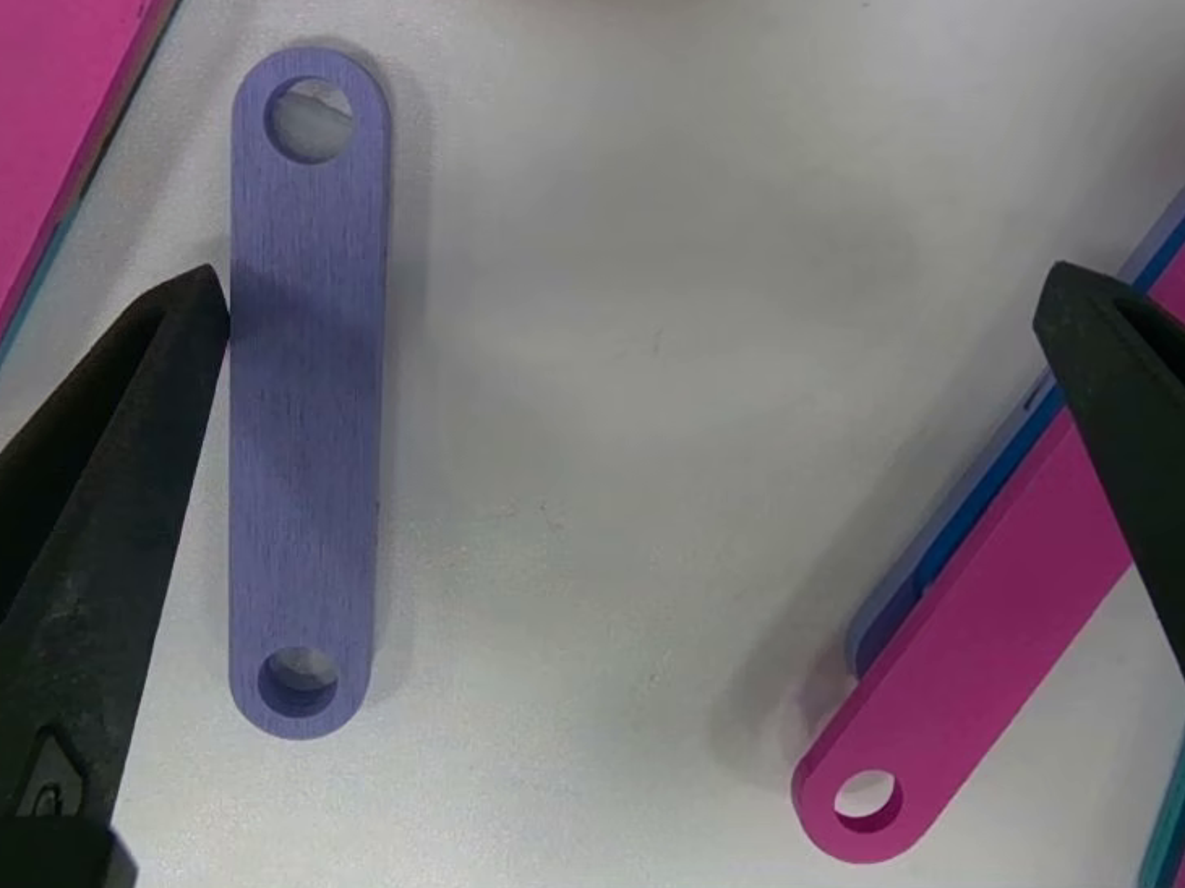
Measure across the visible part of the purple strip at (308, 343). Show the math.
Real size ≈ 8.8 cm
Endpoints: (302, 739), (313, 46)
Size in the image = √((313 - 302)² + (739 - 46)²) = 693 px
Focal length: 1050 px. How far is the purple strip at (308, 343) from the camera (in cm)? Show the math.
Depth = focal length × real size / size in the image = 1050 × 8.8 / 693 = 13.3 cm
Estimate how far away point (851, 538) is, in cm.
14.6
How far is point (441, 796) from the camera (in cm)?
14.7
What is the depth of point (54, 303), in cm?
13.0
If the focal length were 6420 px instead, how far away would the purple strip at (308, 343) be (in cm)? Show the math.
Depth = focal length × real size / size in the image = 6420 × 8.8 / 693 = 81.5 cm
